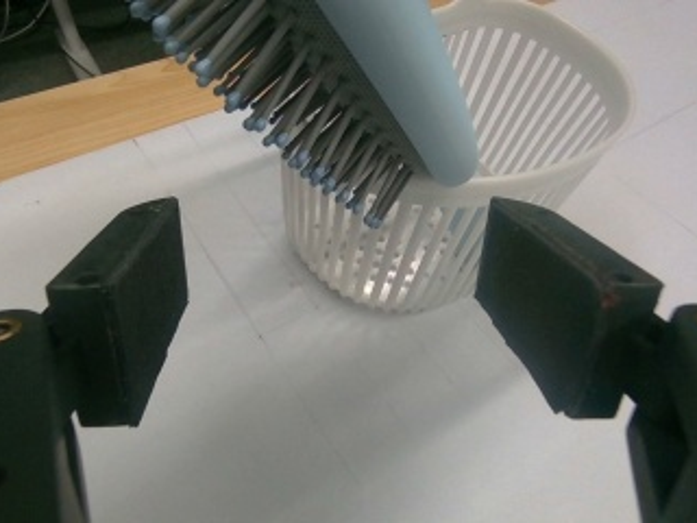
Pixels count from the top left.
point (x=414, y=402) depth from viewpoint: 20.4 cm
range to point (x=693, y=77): 39.2 cm
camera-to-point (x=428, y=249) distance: 17.9 cm
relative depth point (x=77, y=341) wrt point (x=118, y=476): -9.6 cm
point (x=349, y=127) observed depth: 10.2 cm
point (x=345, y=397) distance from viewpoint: 20.0 cm
